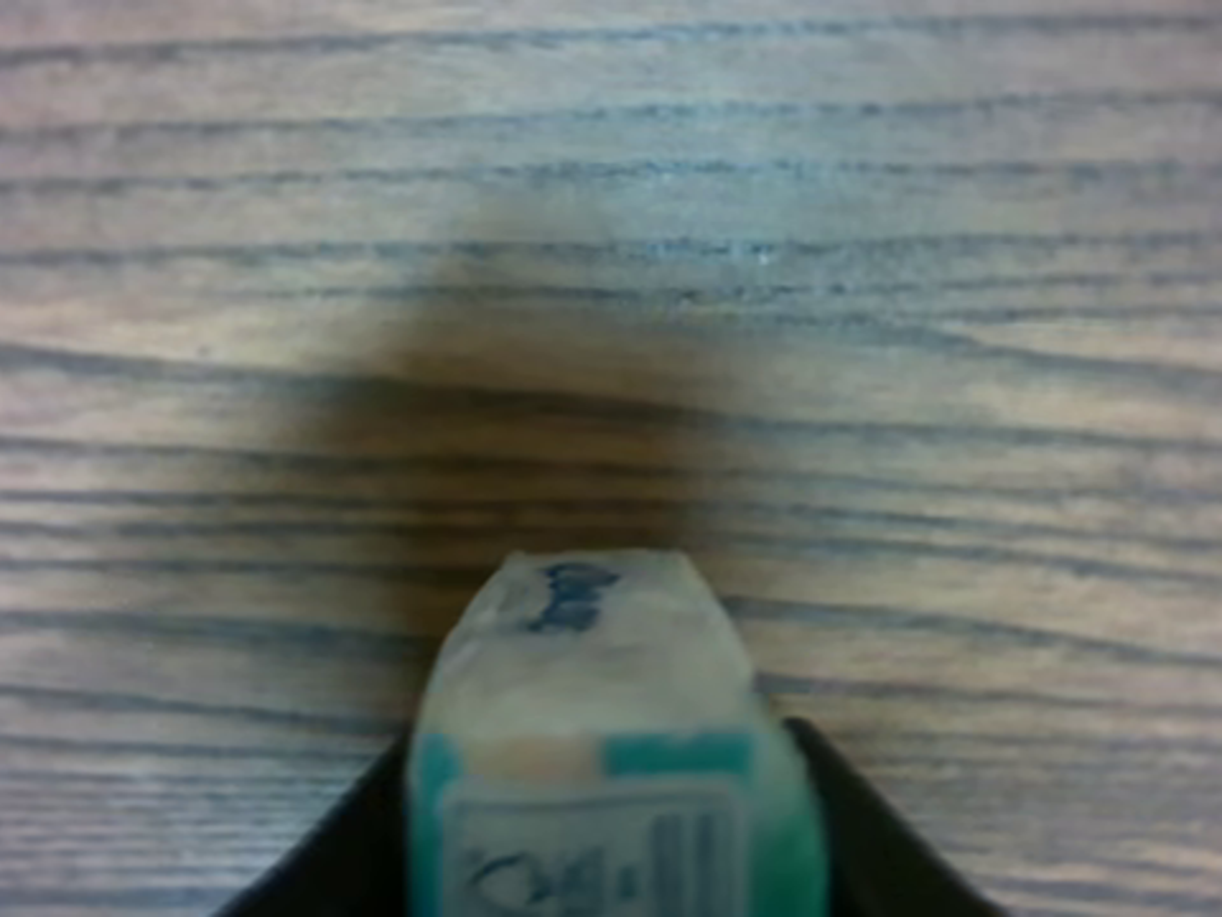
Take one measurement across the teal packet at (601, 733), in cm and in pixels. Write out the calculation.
Actual size ≈ 3.0 cm
Edge pixels: (416, 733), (785, 733)
Apparent size = 785 − 416 = 369 px
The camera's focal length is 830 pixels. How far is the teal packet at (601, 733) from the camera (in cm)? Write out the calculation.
Distance = focal length × actual size ÷ apparent size = 830 × 3.0 ÷ 369 = 6.7 cm
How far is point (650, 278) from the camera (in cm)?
9.8
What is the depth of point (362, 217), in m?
0.10
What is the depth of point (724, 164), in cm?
9.8
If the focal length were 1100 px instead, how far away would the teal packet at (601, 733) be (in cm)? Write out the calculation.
Distance = focal length × actual size ÷ apparent size = 1100 × 3.0 ÷ 369 = 8.9 cm
